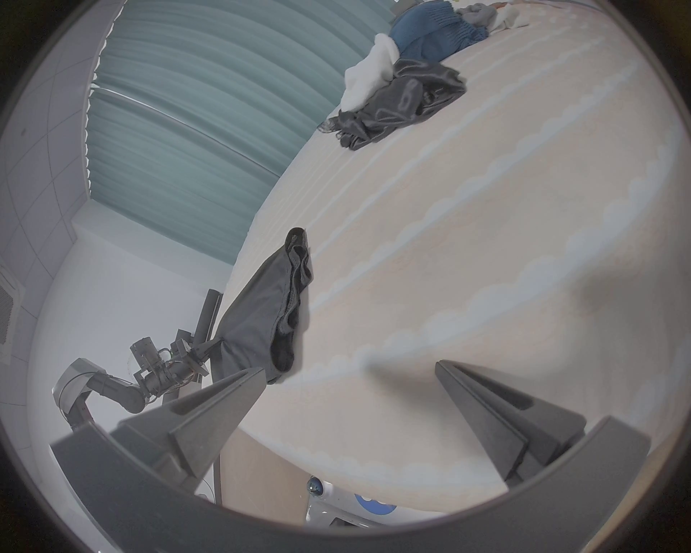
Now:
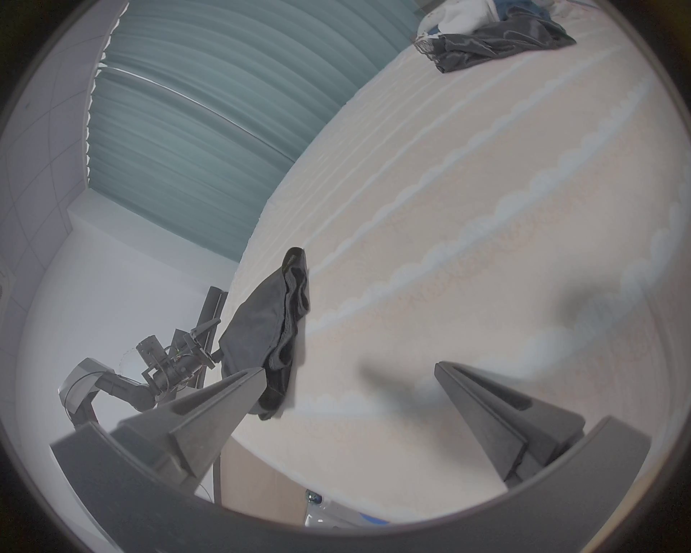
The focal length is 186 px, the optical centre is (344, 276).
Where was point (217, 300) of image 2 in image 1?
[215, 301]
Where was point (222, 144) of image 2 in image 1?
[212, 161]
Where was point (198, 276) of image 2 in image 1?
[196, 279]
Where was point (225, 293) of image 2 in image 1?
[221, 294]
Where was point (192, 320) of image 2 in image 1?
[193, 320]
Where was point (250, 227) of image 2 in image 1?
[243, 234]
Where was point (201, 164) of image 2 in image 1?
[194, 179]
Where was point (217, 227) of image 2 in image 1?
[212, 234]
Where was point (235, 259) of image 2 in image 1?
[230, 262]
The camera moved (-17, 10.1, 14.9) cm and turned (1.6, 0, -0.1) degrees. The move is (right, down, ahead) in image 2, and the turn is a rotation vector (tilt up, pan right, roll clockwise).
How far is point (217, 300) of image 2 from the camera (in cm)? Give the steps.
In image 1: (215, 301)
Lens distortion: too large to triangulate
Estimated depth ≈ 200.6 cm
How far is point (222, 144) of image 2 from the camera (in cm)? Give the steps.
In image 1: (212, 161)
Lens distortion: too large to triangulate
Estimated depth ≈ 120.9 cm
